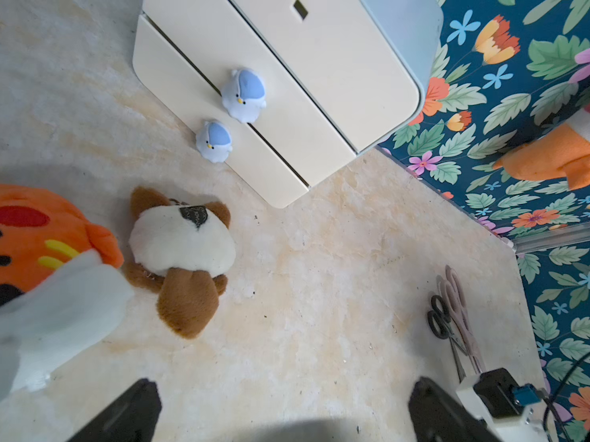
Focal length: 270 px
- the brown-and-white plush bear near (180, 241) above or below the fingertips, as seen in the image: above
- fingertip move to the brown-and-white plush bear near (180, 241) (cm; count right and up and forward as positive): (-7.4, +0.6, +9.9)
